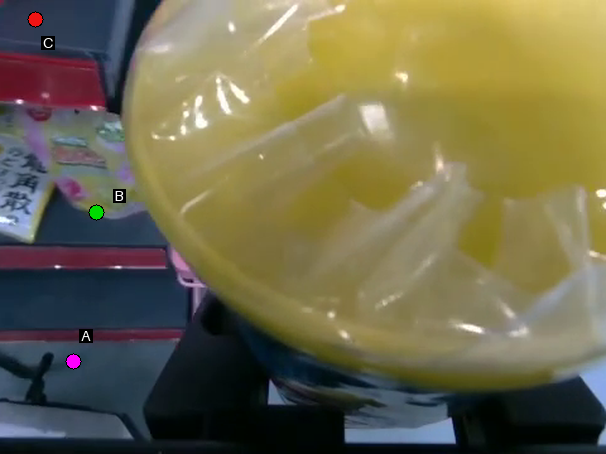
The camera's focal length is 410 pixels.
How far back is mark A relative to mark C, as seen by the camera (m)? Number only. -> 0.724
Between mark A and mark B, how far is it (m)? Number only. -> 0.560
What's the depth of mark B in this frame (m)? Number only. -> 0.703
